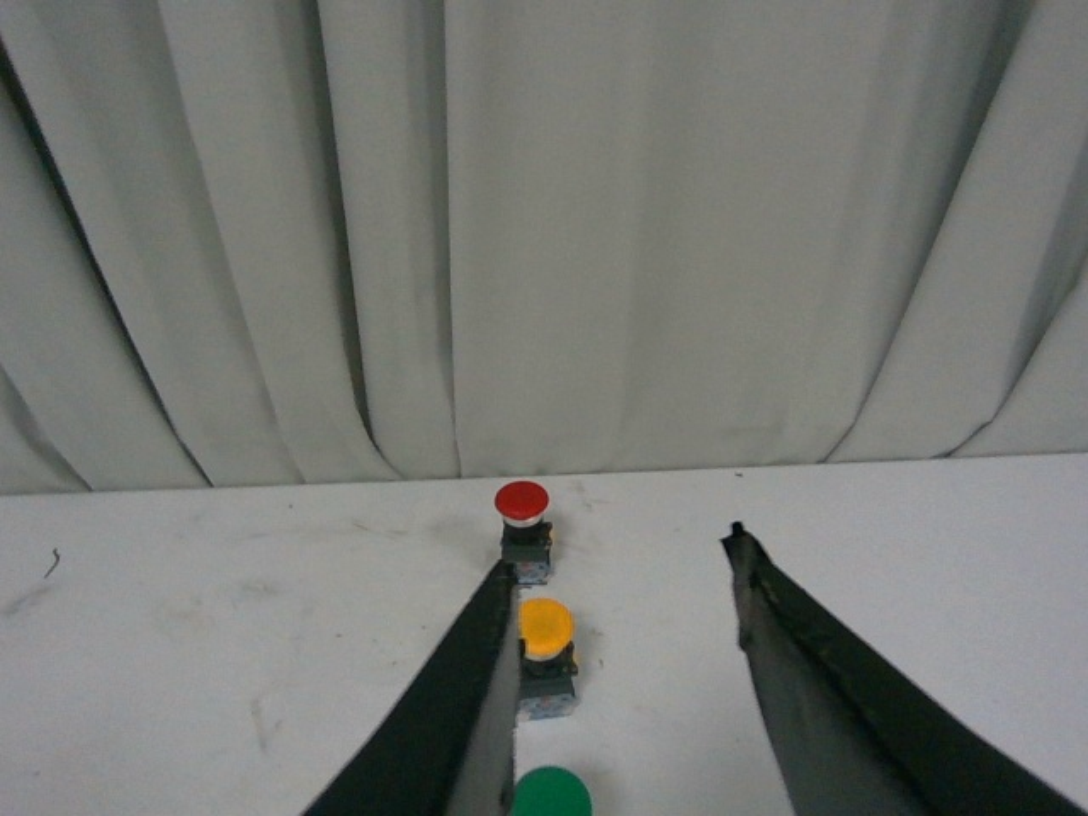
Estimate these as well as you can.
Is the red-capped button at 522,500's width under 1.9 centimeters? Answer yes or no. no
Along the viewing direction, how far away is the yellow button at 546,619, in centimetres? 38.7
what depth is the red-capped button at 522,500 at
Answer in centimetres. 47.6
